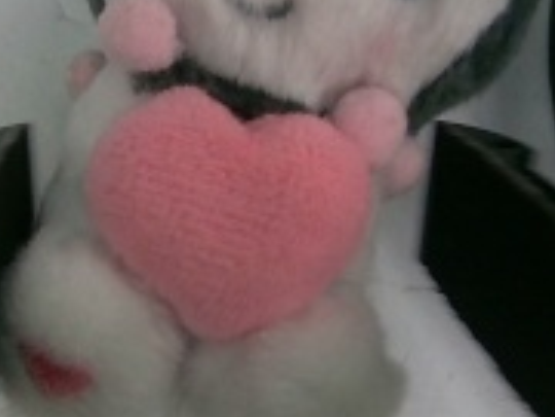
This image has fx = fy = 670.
Prompt: From this vantage point, how far off is the spot at pixel (214, 282)? Round it. Reply in plain English.
Response: The spot at pixel (214, 282) lies at roughly 7 cm from the camera.

Prompt: Camera distance of the spot at pixel (306, 20)? Round it. Reply in plain English.
Response: The spot at pixel (306, 20) has a depth from the camera of 7 cm.

Prompt: Please report the distance between the lens and the spot at pixel (26, 356). Round it. Reply in plain English.
Response: As far as I can tell, the spot at pixel (26, 356) is 6 cm from the camera.

Prompt: From the camera, how far is the spot at pixel (371, 310)? Round it. Reply in plain English.
Response: Seen from the camera, the spot at pixel (371, 310) lies at a depth of 8 cm.

Prompt: Given 4 cm, is the spot at pixel (155, 279) nearer the camera than that? Yes or no?
Response: No.

Prompt: Straight-line distance, the spot at pixel (306, 20) to the spot at pixel (371, 310)? Round it. Reply in plain English.
Response: The spot at pixel (371, 310) lies at a distance from the spot at pixel (306, 20) of about 3 cm.

Prompt: Where along the depth axis is the spot at pixel (103, 38), counting from the camera? Round it. Reply in plain English.
Response: The spot at pixel (103, 38) has a depth from the camera of 7 cm.

Prompt: What's the distance from my viewpoint to the spot at pixel (473, 26)? Round it. Reply in plain English.
Response: The spot at pixel (473, 26) has a depth from the camera of 8 cm.

